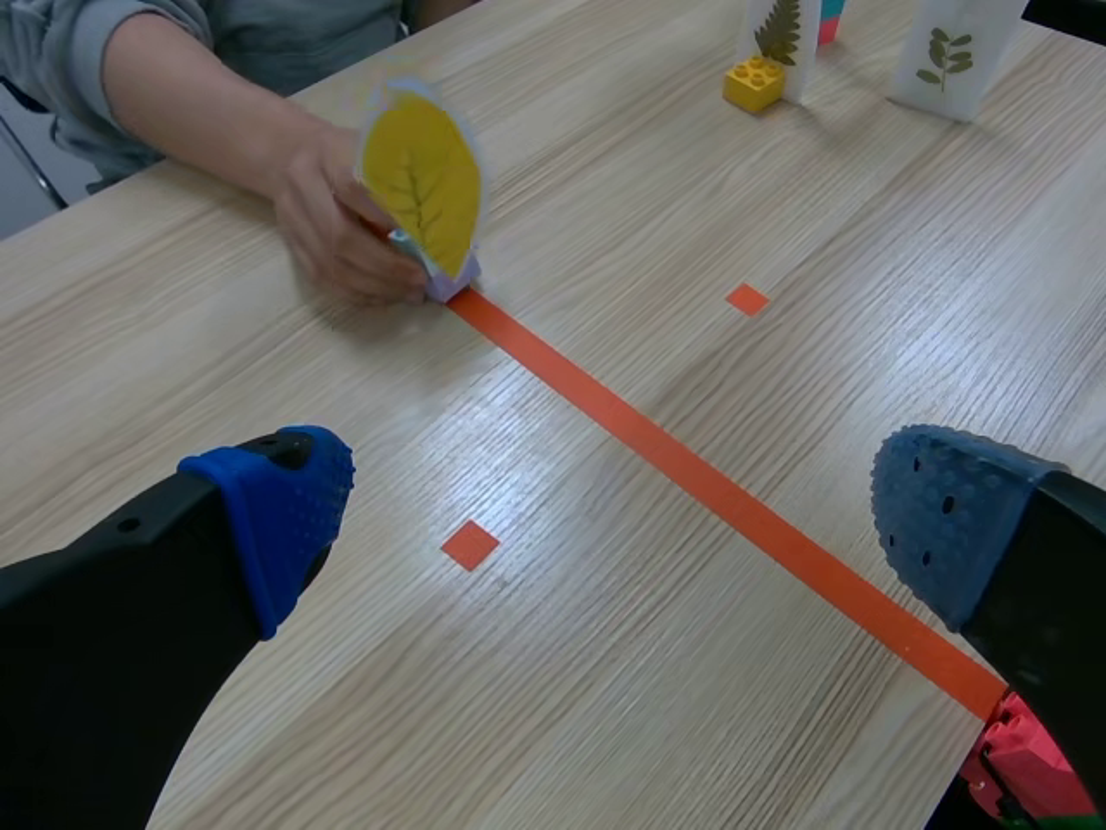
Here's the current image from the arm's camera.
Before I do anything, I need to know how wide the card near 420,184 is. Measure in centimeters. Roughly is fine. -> 7 cm
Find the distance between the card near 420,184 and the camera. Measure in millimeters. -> 316 mm
